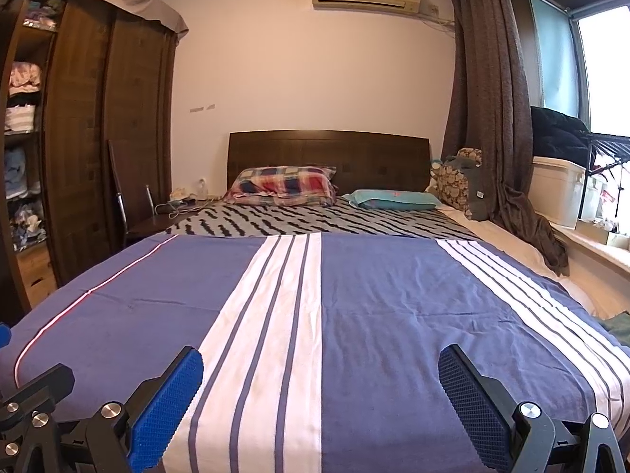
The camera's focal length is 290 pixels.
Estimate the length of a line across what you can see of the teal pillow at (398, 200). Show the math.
Actual size ≈ 60.7 cm
Opposite edges: (344, 197), (440, 203)
Apparent size = √((440 − 344)² + (203 − 197)²) = 96 px
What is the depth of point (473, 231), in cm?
126.6
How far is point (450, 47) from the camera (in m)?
1.619
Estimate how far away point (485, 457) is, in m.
0.065
